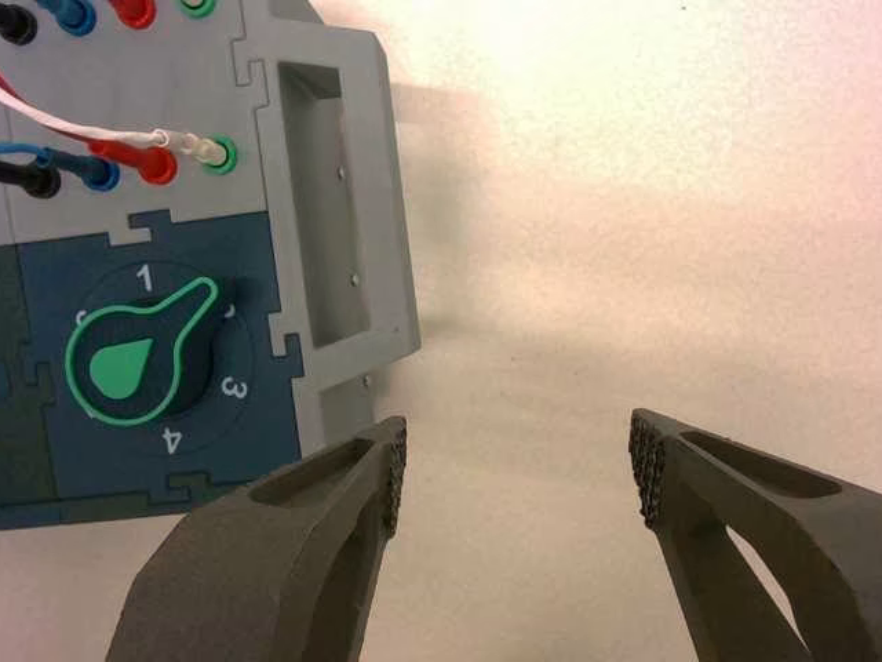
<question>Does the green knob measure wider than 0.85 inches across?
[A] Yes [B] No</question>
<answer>A</answer>
